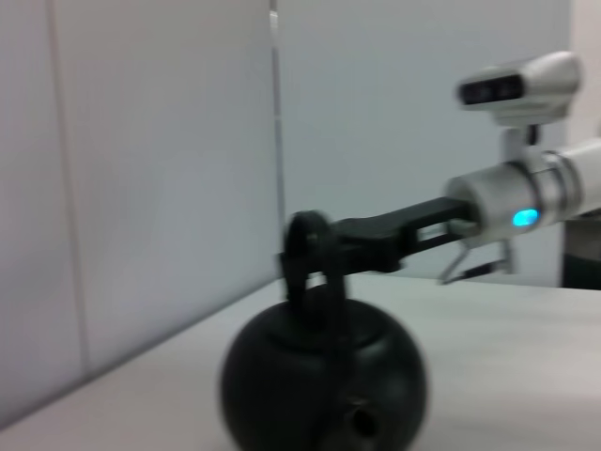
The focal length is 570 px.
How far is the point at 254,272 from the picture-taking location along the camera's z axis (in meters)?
0.851

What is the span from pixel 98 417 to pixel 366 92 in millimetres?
564

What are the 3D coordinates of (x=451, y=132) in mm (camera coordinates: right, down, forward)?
(215, -131, 787)

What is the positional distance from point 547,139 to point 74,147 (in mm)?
567

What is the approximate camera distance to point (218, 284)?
0.767 metres

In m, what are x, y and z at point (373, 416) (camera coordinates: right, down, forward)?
(0.044, 0.106, 0.322)

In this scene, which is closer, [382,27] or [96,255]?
[96,255]

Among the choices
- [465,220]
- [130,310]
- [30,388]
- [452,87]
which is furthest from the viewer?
[452,87]

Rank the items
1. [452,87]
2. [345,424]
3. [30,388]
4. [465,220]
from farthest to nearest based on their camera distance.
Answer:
[452,87] > [30,388] > [465,220] > [345,424]

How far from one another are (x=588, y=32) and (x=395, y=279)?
5.330ft

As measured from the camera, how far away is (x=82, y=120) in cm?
55.3

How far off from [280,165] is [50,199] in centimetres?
43.3

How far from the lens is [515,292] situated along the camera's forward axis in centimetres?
74.6

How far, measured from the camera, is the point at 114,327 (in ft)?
1.977

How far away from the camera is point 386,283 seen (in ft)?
2.713

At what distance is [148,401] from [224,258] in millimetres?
298

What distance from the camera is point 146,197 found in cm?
63.6

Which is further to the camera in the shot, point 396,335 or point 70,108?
point 70,108

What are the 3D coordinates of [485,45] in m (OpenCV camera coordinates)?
(0.247, -0.236, 0.748)

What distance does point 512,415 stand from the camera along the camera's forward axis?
43.9cm

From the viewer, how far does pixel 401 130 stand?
816 millimetres

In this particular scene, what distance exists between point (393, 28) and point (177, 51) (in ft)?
1.007

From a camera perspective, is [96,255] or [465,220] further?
[96,255]
